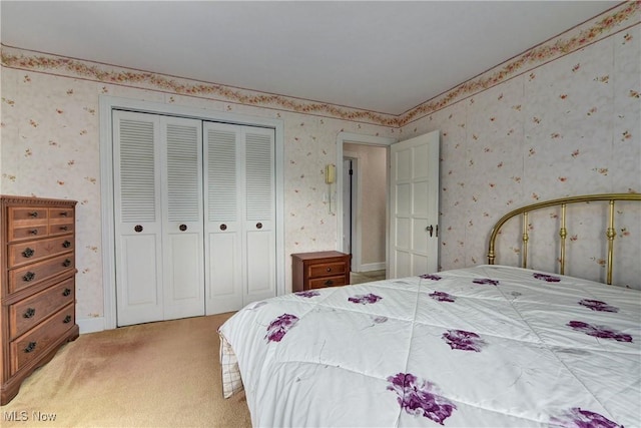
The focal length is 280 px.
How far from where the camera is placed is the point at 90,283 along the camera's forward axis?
2.44m

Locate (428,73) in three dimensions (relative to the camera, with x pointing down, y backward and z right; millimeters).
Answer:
(-1278, -2559, 981)

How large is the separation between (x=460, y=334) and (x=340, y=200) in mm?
2503

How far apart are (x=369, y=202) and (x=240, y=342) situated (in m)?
4.06

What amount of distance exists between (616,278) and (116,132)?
12.7 feet

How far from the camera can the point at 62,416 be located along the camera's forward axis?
4.84 feet

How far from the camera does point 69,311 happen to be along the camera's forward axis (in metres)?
2.24

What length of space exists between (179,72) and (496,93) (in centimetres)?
282

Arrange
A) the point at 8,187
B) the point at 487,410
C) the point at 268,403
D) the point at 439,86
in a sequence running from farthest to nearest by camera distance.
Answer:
the point at 439,86 > the point at 8,187 > the point at 268,403 > the point at 487,410

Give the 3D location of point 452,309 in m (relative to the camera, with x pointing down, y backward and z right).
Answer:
(0.42, -1.24, 0.58)

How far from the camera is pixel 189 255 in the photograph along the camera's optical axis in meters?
2.77

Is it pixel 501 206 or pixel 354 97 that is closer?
pixel 501 206

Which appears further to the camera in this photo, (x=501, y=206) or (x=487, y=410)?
(x=501, y=206)

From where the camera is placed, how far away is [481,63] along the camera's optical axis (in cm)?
238

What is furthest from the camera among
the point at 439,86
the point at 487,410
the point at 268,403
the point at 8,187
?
the point at 439,86

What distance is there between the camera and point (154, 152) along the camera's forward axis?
261cm

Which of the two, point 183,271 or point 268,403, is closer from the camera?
point 268,403

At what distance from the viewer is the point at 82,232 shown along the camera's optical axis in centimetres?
240

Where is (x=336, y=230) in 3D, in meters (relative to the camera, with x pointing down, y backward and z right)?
(0.20, -3.42, 0.19)

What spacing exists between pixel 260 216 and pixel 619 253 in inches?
111

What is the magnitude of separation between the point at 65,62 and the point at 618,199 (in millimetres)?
4116

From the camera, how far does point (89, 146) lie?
2.39 metres

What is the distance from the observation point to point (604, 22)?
177cm
